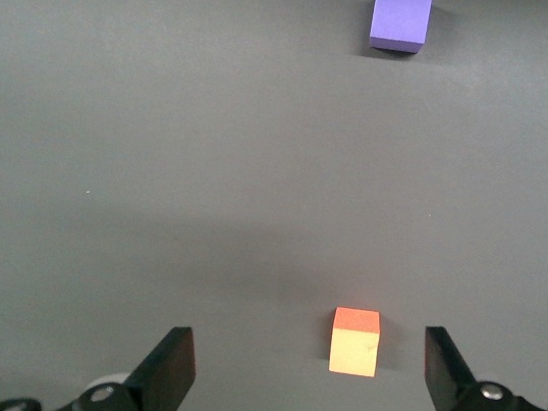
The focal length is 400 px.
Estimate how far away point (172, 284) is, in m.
0.584
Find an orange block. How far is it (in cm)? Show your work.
Location: (355, 341)
Edges: (350, 375), (359, 309)
Apparent span = √((359 - 350)² + (375 - 309)²) = 67 px
Actual span ≈ 8.6 cm
Distance from the camera = focal length · actual span / apparent span = 400 · 8.6 / 67 = 51.3 cm
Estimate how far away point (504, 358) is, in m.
0.551
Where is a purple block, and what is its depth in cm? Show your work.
Location: (402, 14)
Edges: (373, 12), (427, 20)
Apparent span = √((427 - 373)² + (20 - 12)²) = 55 px
Actual span ≈ 6.0 cm
Distance from the camera = focal length · actual span / apparent span = 400 · 6.0 / 55 = 43.6 cm
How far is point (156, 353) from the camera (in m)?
0.128
